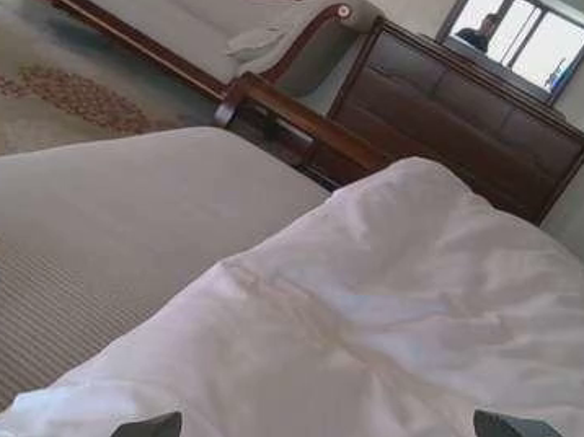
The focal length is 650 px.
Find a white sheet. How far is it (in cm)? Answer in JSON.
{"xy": [336, 351], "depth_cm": 57.1}
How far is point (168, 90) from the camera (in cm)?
337.3
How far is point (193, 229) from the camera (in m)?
1.06
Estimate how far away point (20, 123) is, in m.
2.19
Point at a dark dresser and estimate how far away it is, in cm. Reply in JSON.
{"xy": [413, 98], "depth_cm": 302.3}
